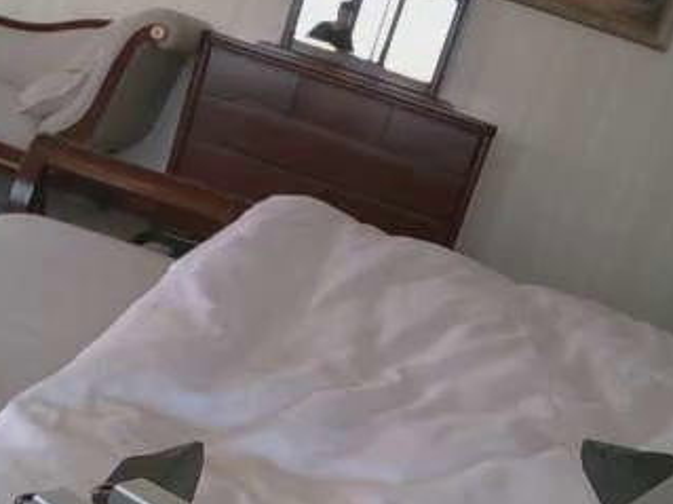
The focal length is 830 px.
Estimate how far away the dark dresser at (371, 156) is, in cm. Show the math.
Physical size: about 112.4 cm
Opposite edges: (187, 101), (472, 186)
Size in pixels = sqrt((472 - 187)^2 + (186 - 101)^2) = 297 px
Distance = focal length * physical size / size in pixels = 830 * 112.4 / 297 = 314.1 cm
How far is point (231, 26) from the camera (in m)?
3.54
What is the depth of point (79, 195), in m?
3.46
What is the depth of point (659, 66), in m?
3.51
